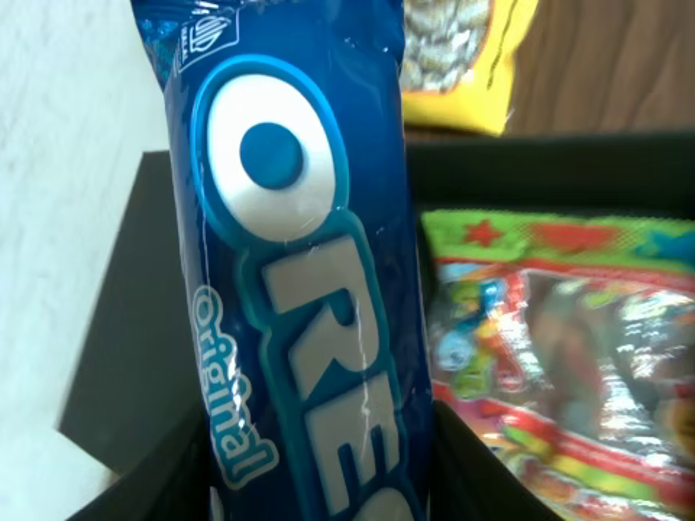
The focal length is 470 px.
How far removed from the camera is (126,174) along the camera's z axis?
40.5cm

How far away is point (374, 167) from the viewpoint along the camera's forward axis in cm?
7.7

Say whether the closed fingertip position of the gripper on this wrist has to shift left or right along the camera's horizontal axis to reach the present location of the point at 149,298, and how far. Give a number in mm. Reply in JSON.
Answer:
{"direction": "left", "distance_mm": 116}

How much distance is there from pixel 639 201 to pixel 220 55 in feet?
0.650

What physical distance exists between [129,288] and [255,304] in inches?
10.47

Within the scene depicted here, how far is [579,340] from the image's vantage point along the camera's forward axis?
8.12 inches

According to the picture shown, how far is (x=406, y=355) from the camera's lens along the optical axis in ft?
0.249

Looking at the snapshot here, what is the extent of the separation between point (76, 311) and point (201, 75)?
0.372 metres

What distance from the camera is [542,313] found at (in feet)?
0.708

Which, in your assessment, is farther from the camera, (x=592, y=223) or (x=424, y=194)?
(x=424, y=194)

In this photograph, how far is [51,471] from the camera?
365 millimetres

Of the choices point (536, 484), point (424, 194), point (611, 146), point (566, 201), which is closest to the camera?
point (611, 146)

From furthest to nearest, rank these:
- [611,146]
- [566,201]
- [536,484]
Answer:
[566,201] → [536,484] → [611,146]

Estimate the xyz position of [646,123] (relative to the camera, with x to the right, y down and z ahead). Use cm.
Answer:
(14.8, -6.8, 24.3)

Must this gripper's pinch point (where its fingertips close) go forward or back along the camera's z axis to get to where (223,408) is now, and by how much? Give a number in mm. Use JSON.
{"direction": "back", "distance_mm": 24}

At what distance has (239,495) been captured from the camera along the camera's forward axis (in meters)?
0.069

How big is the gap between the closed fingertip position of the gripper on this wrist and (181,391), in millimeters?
177

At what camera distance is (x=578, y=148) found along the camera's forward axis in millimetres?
184

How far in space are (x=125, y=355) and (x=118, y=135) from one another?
8.36 inches

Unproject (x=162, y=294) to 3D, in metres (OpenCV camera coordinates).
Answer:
(-0.113, 0.021, 0.281)

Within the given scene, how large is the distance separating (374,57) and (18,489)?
432mm

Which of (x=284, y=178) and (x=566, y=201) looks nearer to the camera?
(x=284, y=178)

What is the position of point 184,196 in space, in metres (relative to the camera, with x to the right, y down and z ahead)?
(-0.026, -0.010, 0.075)

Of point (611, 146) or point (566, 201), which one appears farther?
point (566, 201)

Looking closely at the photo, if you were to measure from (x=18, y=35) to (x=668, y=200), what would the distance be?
16.89 inches

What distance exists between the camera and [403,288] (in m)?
0.077

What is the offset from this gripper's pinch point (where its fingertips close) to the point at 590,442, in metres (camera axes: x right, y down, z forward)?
(0.104, 0.039, 0.098)
